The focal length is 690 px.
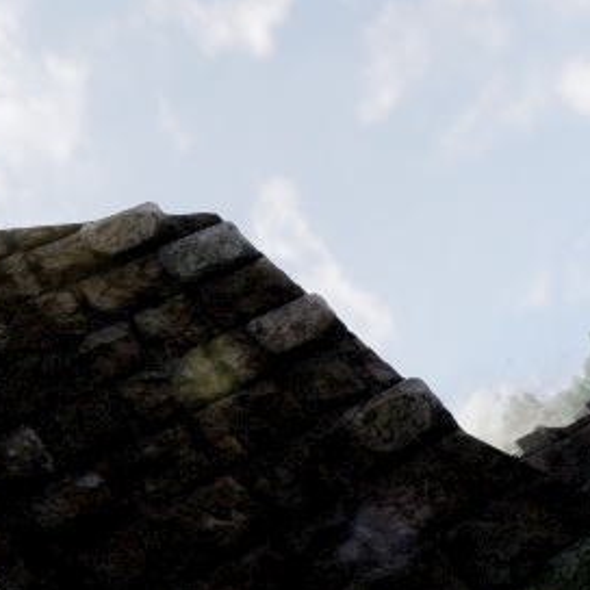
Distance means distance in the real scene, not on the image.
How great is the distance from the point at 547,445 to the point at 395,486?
8.57m

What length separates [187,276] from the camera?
16.3 feet

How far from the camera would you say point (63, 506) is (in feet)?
12.2

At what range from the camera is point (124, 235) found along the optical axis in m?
5.25

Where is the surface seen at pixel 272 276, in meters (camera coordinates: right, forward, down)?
(-0.17, 5.06, -0.09)

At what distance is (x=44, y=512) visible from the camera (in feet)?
12.1

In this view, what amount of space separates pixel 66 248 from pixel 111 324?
0.84m

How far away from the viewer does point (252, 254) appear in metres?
5.17

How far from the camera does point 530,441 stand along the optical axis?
1152 centimetres

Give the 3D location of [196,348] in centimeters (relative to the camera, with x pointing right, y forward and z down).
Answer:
(-65, 458, 37)

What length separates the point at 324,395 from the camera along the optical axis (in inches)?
171

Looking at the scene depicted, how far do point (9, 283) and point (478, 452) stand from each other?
3367 mm

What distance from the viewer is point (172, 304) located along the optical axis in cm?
484

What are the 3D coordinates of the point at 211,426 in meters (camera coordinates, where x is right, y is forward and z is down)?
(-0.51, 4.15, 0.81)

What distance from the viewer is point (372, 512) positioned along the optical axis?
376 centimetres

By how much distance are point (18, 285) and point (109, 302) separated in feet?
2.20
